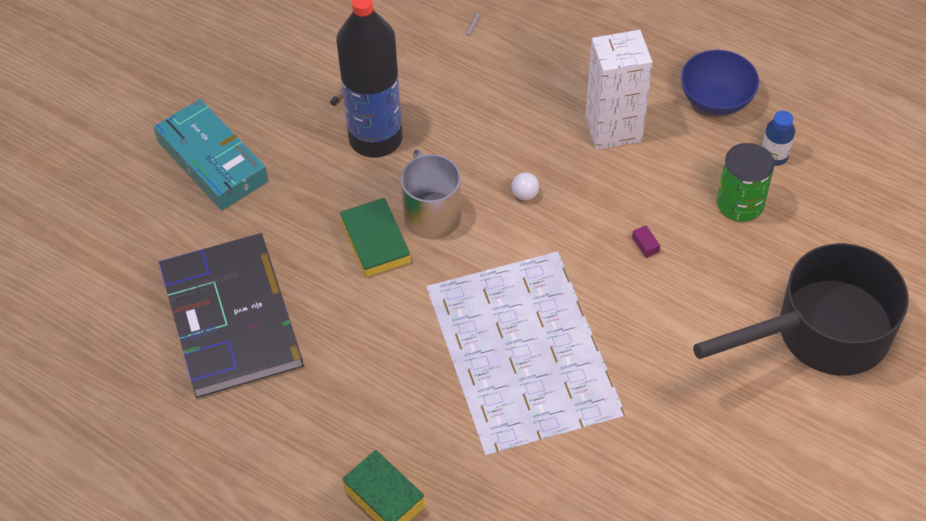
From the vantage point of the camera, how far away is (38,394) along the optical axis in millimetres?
2216

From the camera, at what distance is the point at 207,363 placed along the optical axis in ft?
7.264

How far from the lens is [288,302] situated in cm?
229.9

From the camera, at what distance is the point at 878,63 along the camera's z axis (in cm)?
254.7

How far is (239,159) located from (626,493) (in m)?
0.801

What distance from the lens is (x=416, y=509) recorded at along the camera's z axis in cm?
208.8

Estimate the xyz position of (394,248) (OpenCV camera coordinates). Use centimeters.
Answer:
(-10.3, -1.8, 232.0)

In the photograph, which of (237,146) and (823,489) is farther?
(237,146)

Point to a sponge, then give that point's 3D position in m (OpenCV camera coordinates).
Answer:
(375, 236), at (-0.134, -0.036, 2.333)

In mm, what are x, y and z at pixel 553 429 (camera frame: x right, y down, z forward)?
(129, 239, 2172)

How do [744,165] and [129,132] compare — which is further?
[129,132]

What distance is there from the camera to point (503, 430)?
7.127 ft

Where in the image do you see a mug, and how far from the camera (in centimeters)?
[431,186], 239.3 centimeters

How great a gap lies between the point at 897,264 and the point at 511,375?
0.617m

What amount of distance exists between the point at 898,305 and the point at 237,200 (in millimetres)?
1014

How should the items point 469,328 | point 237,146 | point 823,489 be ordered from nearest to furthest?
point 823,489, point 469,328, point 237,146

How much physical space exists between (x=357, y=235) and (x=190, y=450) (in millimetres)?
416

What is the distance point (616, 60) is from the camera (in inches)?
90.73

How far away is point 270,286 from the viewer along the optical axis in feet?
7.505
